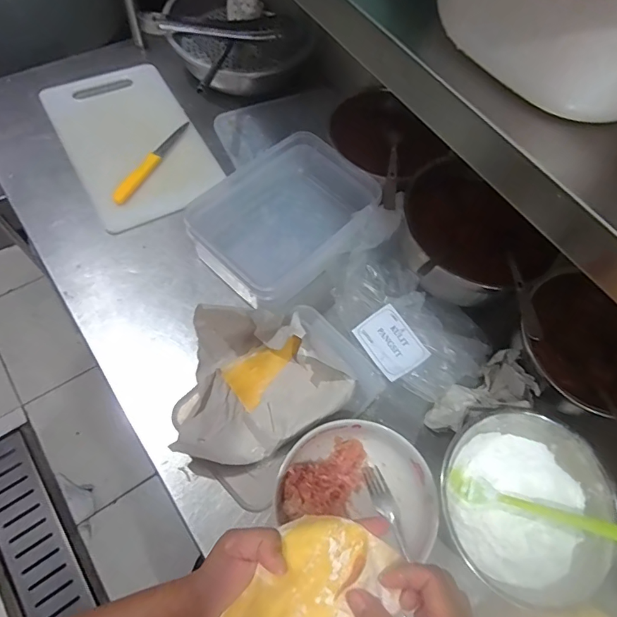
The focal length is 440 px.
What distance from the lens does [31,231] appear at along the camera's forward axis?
645 millimetres

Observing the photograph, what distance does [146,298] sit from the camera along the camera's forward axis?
24.31 inches

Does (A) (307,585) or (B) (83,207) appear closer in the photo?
(A) (307,585)

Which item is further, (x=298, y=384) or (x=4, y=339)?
(x=4, y=339)

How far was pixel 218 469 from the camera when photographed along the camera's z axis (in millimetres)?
517

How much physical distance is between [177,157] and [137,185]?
3.18 inches

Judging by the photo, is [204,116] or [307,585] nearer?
[307,585]

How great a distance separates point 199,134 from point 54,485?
41.49 inches

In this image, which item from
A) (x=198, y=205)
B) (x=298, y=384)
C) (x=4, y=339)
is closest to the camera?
(x=298, y=384)

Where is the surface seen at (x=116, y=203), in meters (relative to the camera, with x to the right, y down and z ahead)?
(-0.280, -0.154, 0.657)

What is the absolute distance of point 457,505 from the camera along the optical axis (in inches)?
19.44

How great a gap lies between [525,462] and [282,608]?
34.5cm

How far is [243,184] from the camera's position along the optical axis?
0.64 m

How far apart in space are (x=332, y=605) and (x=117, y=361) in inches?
15.39

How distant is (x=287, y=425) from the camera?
0.52m

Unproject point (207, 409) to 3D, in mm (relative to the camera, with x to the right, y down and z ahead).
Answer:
(-121, 122, 536)

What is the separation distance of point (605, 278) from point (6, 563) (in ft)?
4.74

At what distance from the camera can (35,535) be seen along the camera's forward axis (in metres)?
1.18

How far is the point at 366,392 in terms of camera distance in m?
0.57

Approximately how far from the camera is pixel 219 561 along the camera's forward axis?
0.31 m

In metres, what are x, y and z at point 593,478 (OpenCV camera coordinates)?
(0.311, 0.185, 0.475)

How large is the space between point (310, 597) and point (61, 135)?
74.5 centimetres

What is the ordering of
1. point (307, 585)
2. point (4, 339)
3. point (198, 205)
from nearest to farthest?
point (307, 585) → point (198, 205) → point (4, 339)
